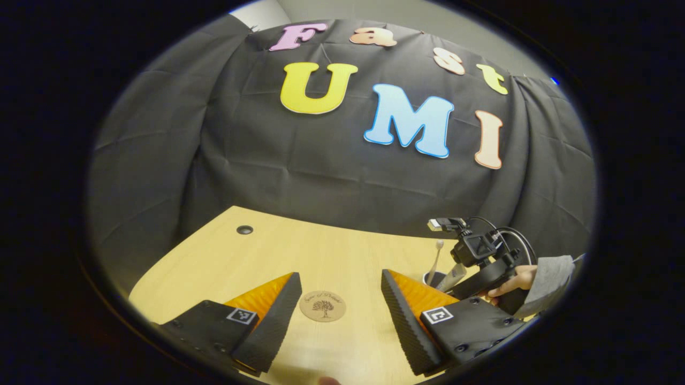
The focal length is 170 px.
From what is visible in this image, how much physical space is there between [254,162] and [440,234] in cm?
111.5

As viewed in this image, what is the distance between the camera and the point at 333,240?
2.019 feet

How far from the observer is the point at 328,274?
42.7cm

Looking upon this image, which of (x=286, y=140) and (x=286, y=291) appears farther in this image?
(x=286, y=140)

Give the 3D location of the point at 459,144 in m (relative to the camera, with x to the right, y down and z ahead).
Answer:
(0.637, -0.318, 0.729)

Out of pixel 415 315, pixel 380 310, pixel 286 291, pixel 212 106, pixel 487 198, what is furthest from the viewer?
pixel 487 198

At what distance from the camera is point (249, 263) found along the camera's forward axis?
385 mm

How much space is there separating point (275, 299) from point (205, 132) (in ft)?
3.66

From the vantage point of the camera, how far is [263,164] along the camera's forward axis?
0.77 m

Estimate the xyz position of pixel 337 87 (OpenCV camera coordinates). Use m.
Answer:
(-0.025, -0.629, 0.706)

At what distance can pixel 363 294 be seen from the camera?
37.0cm

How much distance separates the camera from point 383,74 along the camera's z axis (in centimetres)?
66.8

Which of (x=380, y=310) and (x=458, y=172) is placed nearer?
(x=380, y=310)

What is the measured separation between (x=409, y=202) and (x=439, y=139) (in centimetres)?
41.0

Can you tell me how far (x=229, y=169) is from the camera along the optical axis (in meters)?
0.77

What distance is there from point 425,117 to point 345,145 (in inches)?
17.69

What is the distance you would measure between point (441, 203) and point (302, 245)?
0.75 m

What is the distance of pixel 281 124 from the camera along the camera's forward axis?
29.00 inches

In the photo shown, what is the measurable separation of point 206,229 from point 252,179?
15.84 inches

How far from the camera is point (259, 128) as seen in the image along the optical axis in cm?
73.3

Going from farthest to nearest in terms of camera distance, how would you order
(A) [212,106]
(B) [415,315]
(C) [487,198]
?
(C) [487,198], (A) [212,106], (B) [415,315]

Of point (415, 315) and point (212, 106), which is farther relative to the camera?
point (212, 106)

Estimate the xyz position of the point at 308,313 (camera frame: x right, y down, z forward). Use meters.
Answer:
(-0.073, 0.285, 0.280)
